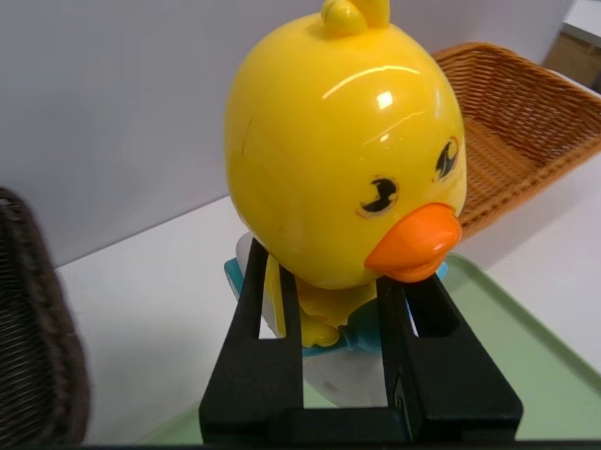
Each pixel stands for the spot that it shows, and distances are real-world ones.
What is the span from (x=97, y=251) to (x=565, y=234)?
1.497 feet

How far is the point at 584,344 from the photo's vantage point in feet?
1.069

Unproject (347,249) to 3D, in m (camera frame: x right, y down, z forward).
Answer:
(0.012, 0.006, 0.101)

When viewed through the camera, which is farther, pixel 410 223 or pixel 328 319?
pixel 328 319

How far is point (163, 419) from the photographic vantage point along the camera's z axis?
0.283m

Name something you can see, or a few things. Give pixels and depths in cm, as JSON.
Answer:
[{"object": "toy duck", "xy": [344, 150], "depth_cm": 8.9}]

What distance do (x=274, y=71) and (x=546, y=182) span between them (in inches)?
13.08

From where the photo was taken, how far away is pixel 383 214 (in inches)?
3.78

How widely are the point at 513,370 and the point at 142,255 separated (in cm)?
32.9

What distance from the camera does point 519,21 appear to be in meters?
0.538

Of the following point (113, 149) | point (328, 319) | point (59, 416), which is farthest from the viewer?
point (113, 149)

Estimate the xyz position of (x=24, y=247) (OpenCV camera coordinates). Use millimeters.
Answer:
(-174, 14, 251)

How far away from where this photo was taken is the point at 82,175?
0.320 metres

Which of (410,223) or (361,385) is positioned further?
(361,385)

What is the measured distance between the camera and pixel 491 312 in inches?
13.38

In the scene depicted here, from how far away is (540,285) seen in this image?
1.187 ft

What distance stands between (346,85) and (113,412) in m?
0.295

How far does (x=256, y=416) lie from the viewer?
0.082 m
